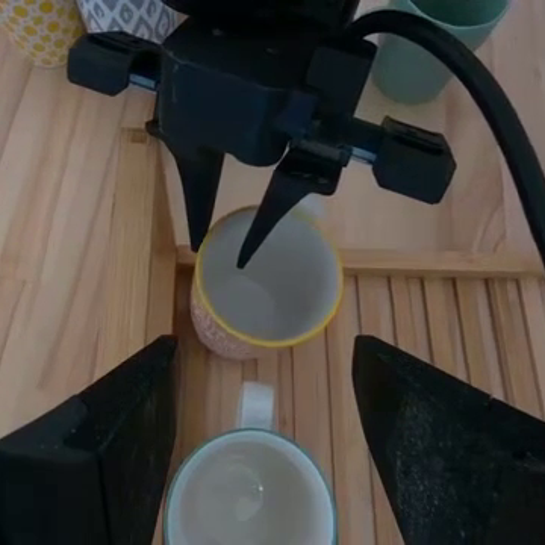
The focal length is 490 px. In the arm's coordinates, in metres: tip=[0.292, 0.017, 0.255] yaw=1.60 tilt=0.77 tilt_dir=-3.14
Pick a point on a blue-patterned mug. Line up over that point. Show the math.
Blue-patterned mug: pixel (250, 485)
Spot straight below the gripper: (243, 439)
Offset right in the picture ≈ 0.003 m
Offset up in the picture ≈ -0.022 m
Picture right, in the arm's axes = (cos(yaw), sin(yaw)) = (cos(1.60), sin(1.60)) = (-0.029, 1.000)
Picture up, in the arm's axes = (-sin(yaw), cos(yaw)) = (-1.000, -0.029)
Move = offset right × picture right + offset up × picture up = 0.003 × (-0.029, 1.000) + (-0.022) × (-1.000, -0.029) = (0.022, 0.004) m
Goal = tip + move = (0.292, 0.017) + (0.022, 0.004) = (0.314, 0.021) m
Length of the move = √(0.022² + 0.004²) = 0.022 m
Already lined up (within 0.02 m)? 0.022 ≥ 0.02, so no
